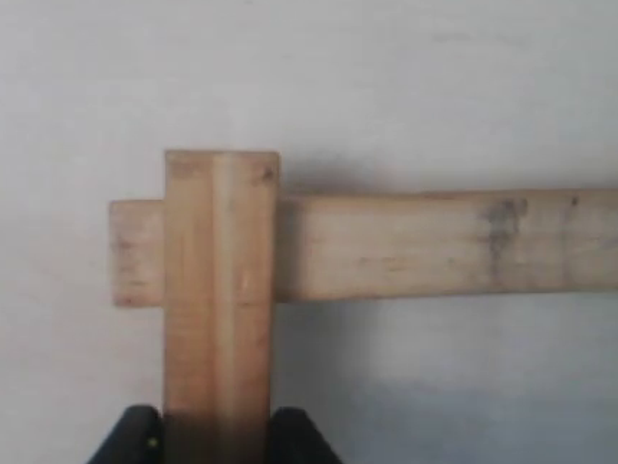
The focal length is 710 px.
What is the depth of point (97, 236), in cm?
14.0
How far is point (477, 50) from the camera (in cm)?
13.0
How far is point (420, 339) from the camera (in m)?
0.143
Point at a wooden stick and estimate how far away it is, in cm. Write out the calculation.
Pixel: (220, 194)
Endpoints: (165, 398), (267, 401)
Span in the image = sqrt((267 - 165)^2 + (401 - 398)^2) = 102 px
Actual span ≈ 1.5 cm
Distance from the camera = focal length * actual span / span in the image = 710 * 1.5 / 102 = 10.4 cm
